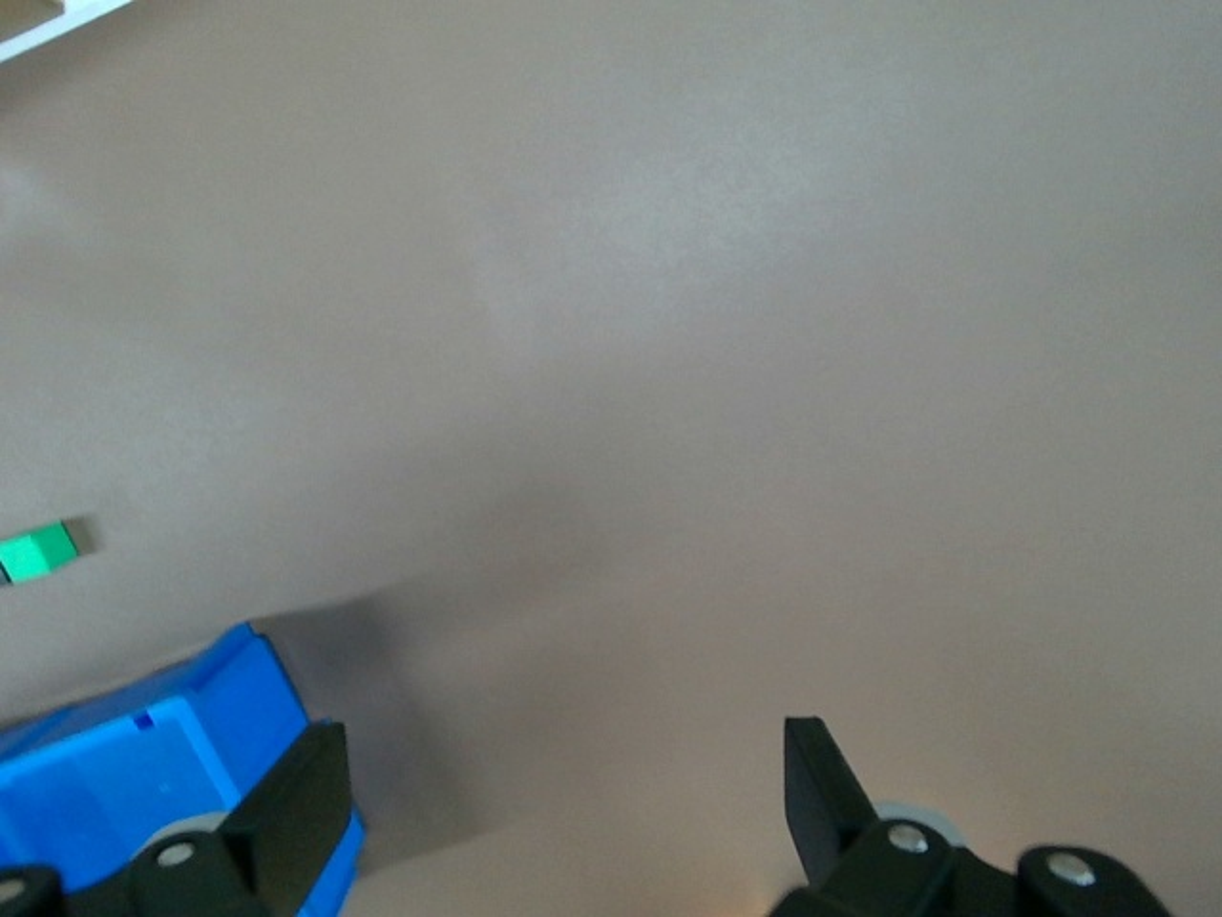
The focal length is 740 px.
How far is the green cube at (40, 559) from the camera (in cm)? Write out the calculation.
Actual span: about 3.9 cm
Edges: (31, 532), (45, 575)
Span in the image = sqrt((45 - 31)^2 + (575 - 532)^2) = 45 px
Distance = focal length * actual span / span in the image = 740 * 3.9 / 45 = 64.1 cm
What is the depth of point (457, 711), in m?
0.693
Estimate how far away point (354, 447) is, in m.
0.637
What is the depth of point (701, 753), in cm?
70.4
